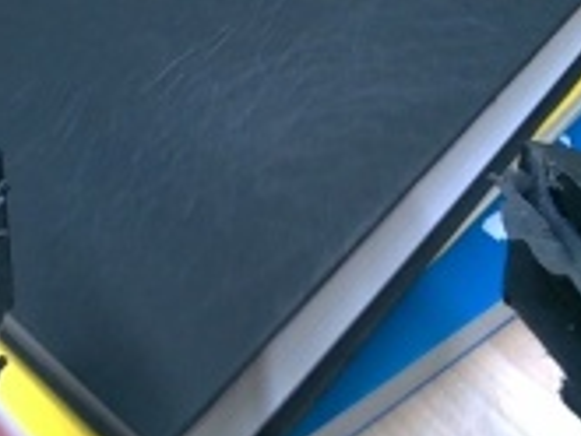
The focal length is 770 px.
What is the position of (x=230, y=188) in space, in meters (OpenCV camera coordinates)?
(-0.012, -0.006, 0.151)

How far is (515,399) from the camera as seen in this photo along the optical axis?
229 millimetres

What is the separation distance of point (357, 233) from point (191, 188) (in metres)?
0.033

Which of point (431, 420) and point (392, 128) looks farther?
point (431, 420)

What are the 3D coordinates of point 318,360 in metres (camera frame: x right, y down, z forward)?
(0.005, 0.029, 0.163)

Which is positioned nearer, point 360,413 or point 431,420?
point 360,413

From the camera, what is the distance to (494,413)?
0.227 m

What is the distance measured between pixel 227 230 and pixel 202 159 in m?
0.017

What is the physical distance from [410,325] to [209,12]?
0.303ft

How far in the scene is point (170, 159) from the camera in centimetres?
15.4

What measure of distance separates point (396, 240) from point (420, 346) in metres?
0.044

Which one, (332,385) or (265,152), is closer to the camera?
(265,152)

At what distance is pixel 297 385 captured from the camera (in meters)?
0.160

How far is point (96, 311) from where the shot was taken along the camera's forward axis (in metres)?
0.136

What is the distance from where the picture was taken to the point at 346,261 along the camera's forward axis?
14.6cm

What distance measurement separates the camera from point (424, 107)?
6.43 inches

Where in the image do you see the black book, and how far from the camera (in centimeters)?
(223, 47), 17.1 centimeters

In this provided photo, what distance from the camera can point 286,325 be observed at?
13.9cm
